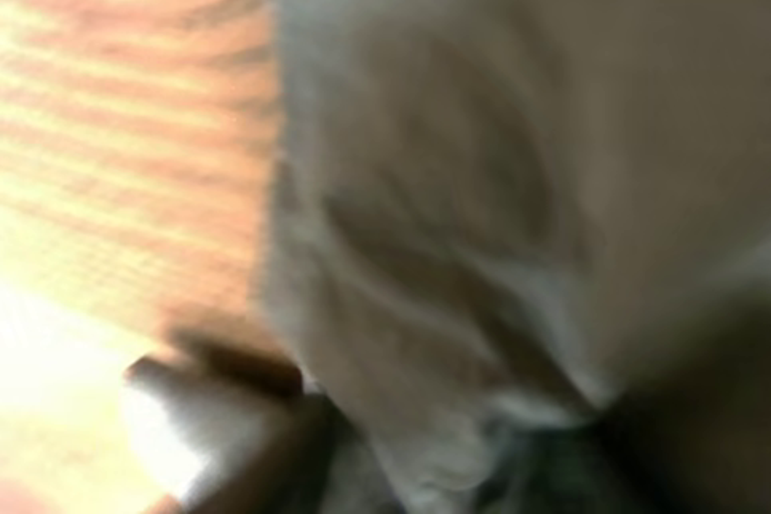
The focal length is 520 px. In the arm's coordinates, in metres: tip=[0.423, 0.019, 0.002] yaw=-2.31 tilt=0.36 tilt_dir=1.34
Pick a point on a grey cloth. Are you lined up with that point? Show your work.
Grey cloth: at (618, 189)
Spot straight below the gripper: (447, 411)
Gap right in the image ≈ 0.021 m
Gap up in the image ≈ 0.049 m
Image right, in the arm's axes = (cos(yaw), sin(yaw)) = (cos(-2.31), sin(-2.31)) = (-0.674, -0.739)
Image up, in the arm's axes = (-sin(yaw), cos(yaw)) = (0.739, -0.674)
Move = gap right · image right + gap up · image up = 0.021 · (-0.674, -0.739) + 0.049 · (0.739, -0.674) = (0.022, -0.049) m
Target = tip + move = (0.423, 0.019) + (0.022, -0.049) = (0.445, -0.030) m
Length of the move = √(0.022² + (-0.049)²) = 0.054 m
Lined up (within 0.02 m)? 0.054 ≥ 0.02, so no
